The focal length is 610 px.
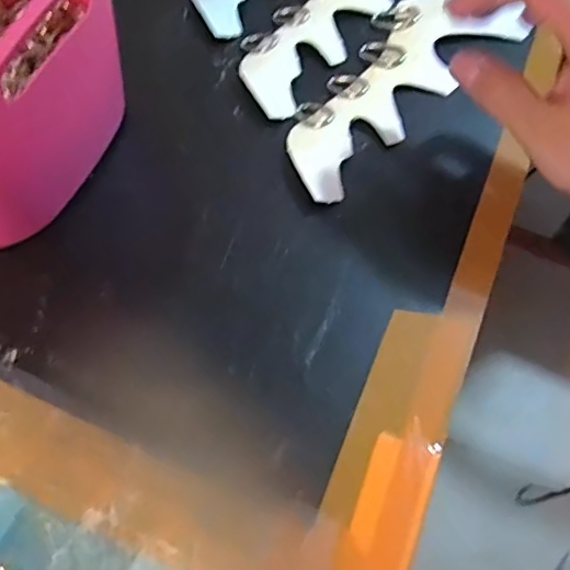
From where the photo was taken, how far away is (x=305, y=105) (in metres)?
0.40

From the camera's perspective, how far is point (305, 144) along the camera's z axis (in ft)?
1.27

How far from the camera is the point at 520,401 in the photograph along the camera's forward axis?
1060mm

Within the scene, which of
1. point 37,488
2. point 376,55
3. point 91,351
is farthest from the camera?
point 376,55

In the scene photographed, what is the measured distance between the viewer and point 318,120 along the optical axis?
0.40 meters

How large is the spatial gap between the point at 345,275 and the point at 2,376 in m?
0.20

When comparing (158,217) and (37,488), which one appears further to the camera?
(158,217)

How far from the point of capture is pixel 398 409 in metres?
0.32

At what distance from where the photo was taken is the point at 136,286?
1.159 feet

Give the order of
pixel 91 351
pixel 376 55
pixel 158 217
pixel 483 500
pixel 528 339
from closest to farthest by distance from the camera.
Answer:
pixel 91 351
pixel 158 217
pixel 376 55
pixel 483 500
pixel 528 339

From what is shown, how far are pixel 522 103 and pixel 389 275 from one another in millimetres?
115

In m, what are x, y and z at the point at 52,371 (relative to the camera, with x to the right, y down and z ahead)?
(-0.124, 0.046, 0.325)

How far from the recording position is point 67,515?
11.40 inches

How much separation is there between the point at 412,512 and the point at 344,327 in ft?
0.33

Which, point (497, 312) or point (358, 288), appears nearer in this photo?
point (358, 288)

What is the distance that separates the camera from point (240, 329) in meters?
0.34

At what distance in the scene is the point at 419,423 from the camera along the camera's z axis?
0.31 meters

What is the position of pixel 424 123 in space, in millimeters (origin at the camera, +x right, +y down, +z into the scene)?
(93, -108, 406)

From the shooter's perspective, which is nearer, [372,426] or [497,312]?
[372,426]

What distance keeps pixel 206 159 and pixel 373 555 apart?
24.9cm

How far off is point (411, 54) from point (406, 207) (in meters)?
0.12

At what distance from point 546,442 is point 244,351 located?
85.4cm

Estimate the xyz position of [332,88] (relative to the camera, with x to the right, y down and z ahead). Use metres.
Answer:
(0.032, -0.133, 0.413)
